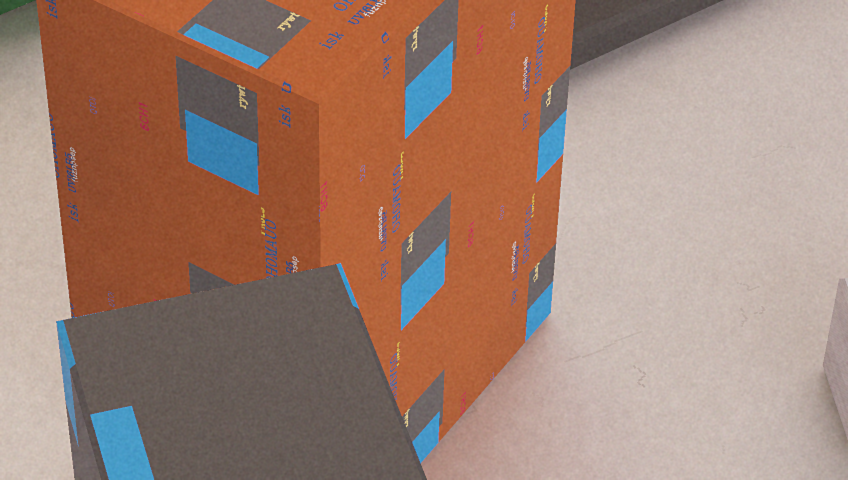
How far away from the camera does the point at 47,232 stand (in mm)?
633

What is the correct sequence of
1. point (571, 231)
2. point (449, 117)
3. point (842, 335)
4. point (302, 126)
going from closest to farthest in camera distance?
point (302, 126)
point (449, 117)
point (842, 335)
point (571, 231)

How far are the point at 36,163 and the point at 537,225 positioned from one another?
0.14 m

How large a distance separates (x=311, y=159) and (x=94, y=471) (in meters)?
0.16

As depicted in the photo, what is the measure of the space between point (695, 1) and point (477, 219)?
163 mm

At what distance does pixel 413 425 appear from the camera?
1.867ft

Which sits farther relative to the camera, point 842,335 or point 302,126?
point 842,335

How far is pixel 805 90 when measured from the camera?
0.68 meters

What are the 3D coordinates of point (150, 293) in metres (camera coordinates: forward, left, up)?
(0.532, 0.056, -0.011)

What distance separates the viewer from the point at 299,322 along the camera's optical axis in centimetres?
32.9

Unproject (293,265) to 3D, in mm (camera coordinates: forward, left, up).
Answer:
(498, 25, -5)

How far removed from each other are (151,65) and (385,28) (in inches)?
1.77

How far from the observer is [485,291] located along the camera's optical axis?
574 millimetres

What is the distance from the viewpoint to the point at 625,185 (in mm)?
649

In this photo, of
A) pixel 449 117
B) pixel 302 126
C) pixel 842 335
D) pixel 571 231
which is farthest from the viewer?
pixel 571 231

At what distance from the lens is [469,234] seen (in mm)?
552

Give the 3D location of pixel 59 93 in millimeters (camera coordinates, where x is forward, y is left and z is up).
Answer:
(507, 71, 29)

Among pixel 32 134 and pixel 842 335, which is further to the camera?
pixel 32 134

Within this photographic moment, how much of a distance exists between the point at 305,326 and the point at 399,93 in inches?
6.60

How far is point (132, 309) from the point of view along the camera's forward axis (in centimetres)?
33.0

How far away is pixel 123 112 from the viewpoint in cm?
49.9

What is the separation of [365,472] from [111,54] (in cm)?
19.6

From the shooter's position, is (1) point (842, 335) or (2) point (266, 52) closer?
(2) point (266, 52)
